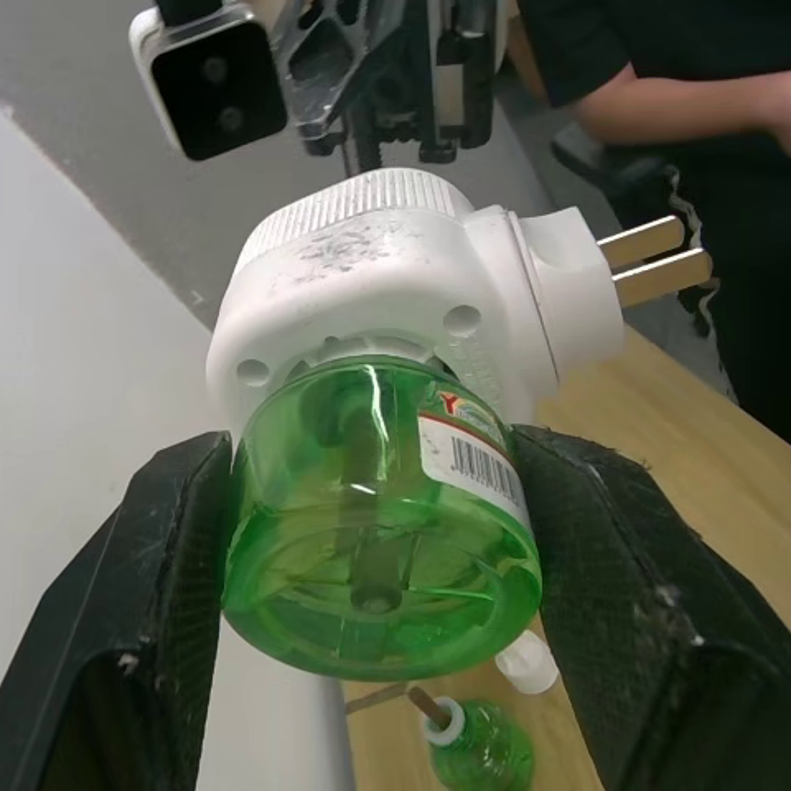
3D distance between the small white cap at (444, 737) and the green bottle at (381, 561) (mm): 243
which farther the small white cap at (444, 737) or the green bottle at (381, 561): small white cap
the green bottle at (381, 561) measured width (mm): 37
